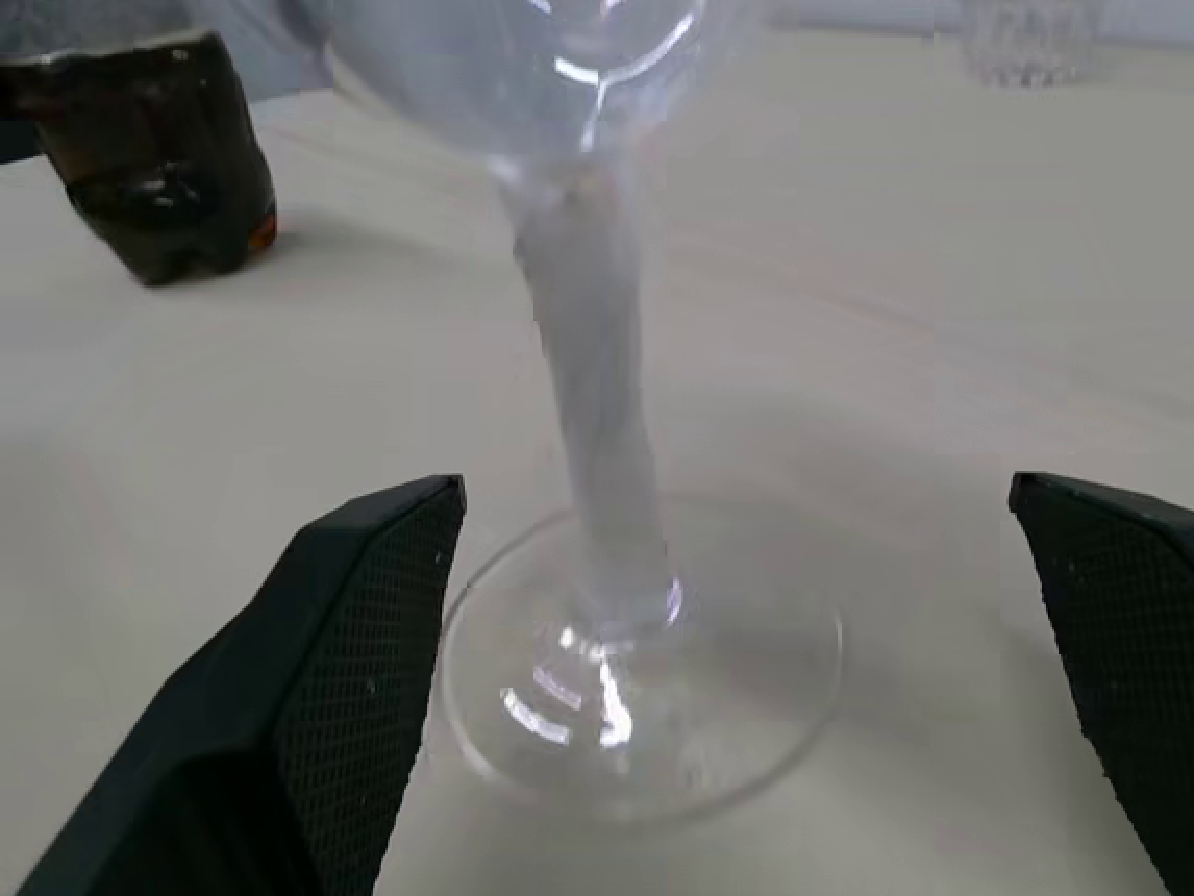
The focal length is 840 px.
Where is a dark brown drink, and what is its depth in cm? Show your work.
Location: (146, 134)
Edge pixels: (124, 52), (153, 283)
Apparent size = sqrt((153 - 124)**2 + (283 - 52)**2) = 233 px
True size ~ 9.0 cm
Depth = focal length * true size / apparent size = 840 * 9.0 / 233 = 32.4 cm
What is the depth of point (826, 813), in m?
0.118
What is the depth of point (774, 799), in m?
0.121
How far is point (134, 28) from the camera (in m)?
0.300
